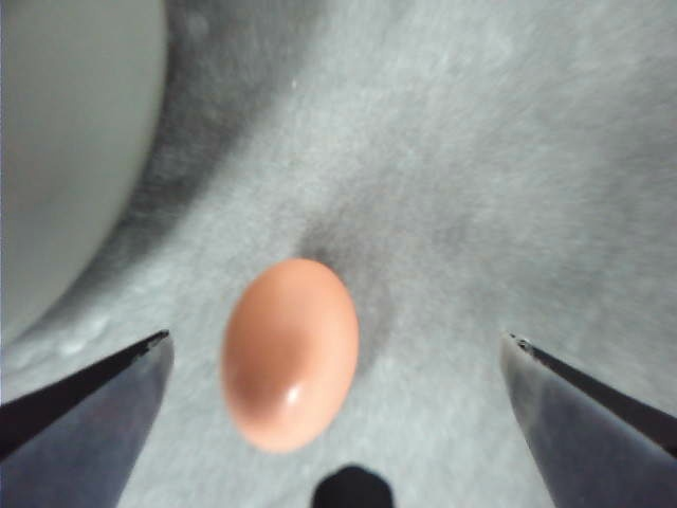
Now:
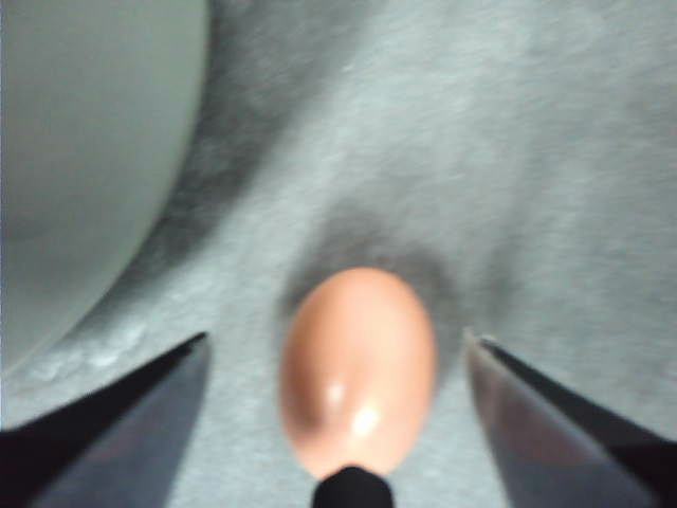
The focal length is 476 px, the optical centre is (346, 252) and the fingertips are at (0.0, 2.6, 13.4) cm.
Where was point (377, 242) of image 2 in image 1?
[316, 238]
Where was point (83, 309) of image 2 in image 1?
[50, 298]
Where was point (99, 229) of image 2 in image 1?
[62, 228]
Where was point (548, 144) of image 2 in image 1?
[465, 150]
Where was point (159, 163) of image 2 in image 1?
[118, 169]
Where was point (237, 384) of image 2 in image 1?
[191, 368]
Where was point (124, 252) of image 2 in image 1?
[87, 247]
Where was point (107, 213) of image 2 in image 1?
[70, 211]
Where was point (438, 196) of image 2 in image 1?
[370, 196]
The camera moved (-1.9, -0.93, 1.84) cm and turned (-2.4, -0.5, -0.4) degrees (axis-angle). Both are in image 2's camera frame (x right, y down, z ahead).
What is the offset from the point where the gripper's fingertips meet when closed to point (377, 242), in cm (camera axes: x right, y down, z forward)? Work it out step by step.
In image 1: (316, 238)
Lens distortion: small
Corrected for the turn = (316, 238) rotated by (2.4, 0.5, 0.4) degrees = (320, 218)
Parallax in x = 320 - 377 = -57 px
Pixels from centre = 320 - 346 = -26 px
Depth = (focal length * move right - pixels from centre * move ahead) / parallax = (476 * (-1.9) - (-26) * 1.84) / (-57) = (-904.4 - (-47.84)) / (-57) = -856.56 / (-57) = 15.0 cm
Right of the camera = (x - centre x) * depth / focal length = (377 - 346) * 15.0 / 476 = 1.0 cm
Down from the camera = (y - centre y) * depth / focal length = (242 - 252) * 15.0 / 476 = -0.3 cm
From the fingertips = (right, down, depth) - fingertips = (1.0, -0.3, 15.0) - (0.0, 2.6, 13.4) = (1.0, -2.9, 1.6) cm
Between the fingers? no
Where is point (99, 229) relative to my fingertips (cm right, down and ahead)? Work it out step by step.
In image 1: (62, 228)
Lens distortion: small
Corrected for the turn = (62, 228) rotated by (2.4, 0.5, 0.4) degrees = (67, 206)
Parallax in x = 67 - 99 = -32 px
Pixels from centre = 67 - 346 = -279 px
Depth = (focal length * move right - pixels from centre * move ahead) / parallax = (476 * (-1.9) - (-279) * 1.84) / (-32) = (-904.4 - (-513.36)) / (-32) = -391.04 / (-32) = 12.2 cm
Right of the camera = (x - centre x) * depth / focal length = (99 - 346) * 12.2 / 476 = -6.3 cm
Down from the camera = (y - centre y) * depth / focal length = (229 - 252) * 12.2 / 476 = -0.6 cm
From the fingertips = (right, down, depth) - fingertips = (-6.3, -0.6, 12.2) - (0.0, 2.6, 13.4) = (-6.3, -3.2, -1.2) cm
Between the fingers? no
